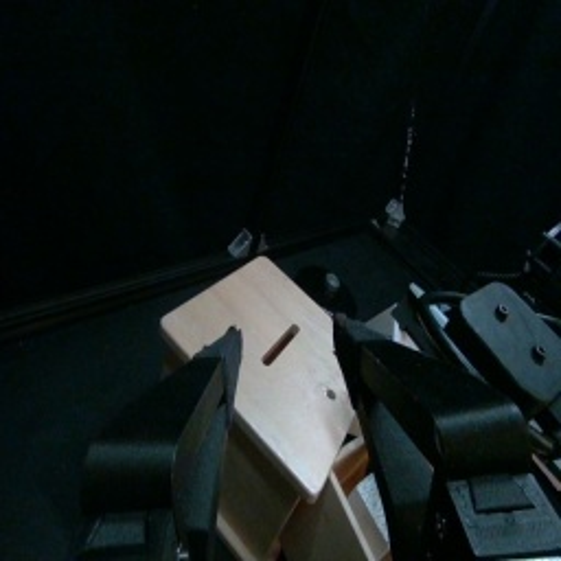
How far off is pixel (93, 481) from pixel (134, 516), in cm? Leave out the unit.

1.0

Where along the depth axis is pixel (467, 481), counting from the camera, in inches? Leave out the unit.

2.8

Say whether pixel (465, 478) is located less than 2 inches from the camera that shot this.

no

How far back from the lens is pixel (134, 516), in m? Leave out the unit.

0.068

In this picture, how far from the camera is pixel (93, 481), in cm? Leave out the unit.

6.8

